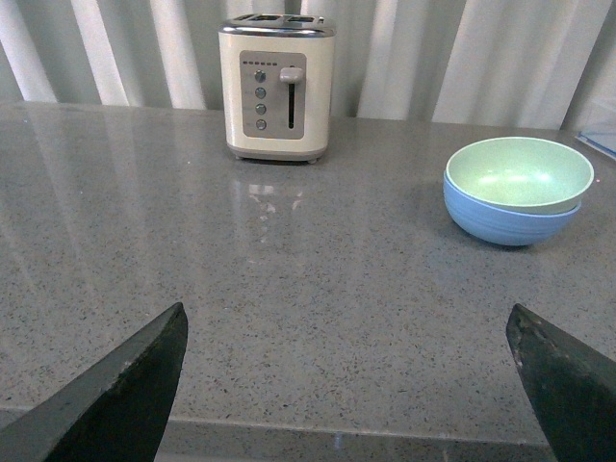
The surface at (x=53, y=89) lies at roughly eighty centimetres from the camera.
Looking through the camera, the surface at (x=399, y=96) is about seventy-eight centimetres away.
Of the pair the surface at (x=466, y=372) and the surface at (x=310, y=90), the one farther out is the surface at (x=310, y=90).
The surface at (x=91, y=46) sits seventy-four centimetres from the camera.
Judging by eye, the surface at (x=326, y=235) is forty-one centimetres from the camera.
In this image, the depth of the surface at (x=448, y=351) is roughly twenty-eight centimetres.
